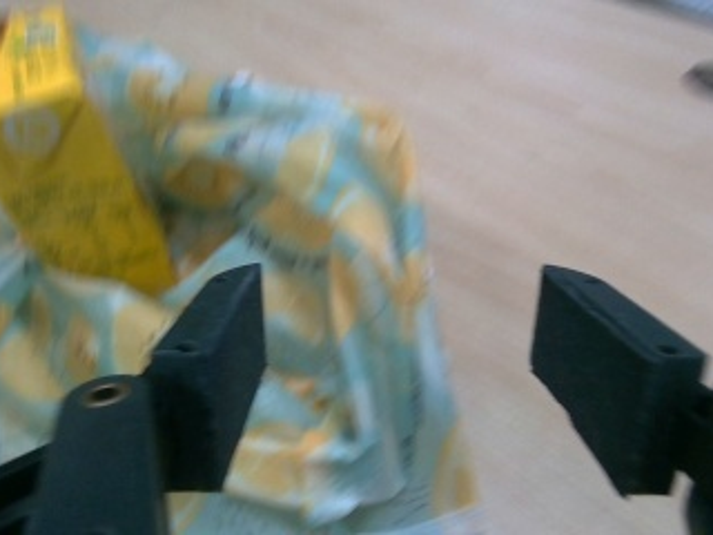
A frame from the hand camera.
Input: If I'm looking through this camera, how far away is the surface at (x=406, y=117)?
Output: 314 mm
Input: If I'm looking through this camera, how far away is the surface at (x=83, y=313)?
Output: 188 mm
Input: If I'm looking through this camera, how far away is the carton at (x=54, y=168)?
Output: 157 mm
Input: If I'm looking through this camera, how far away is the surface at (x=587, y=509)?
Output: 167 mm
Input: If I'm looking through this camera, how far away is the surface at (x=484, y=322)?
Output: 215 mm
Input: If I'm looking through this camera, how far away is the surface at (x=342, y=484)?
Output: 162 mm
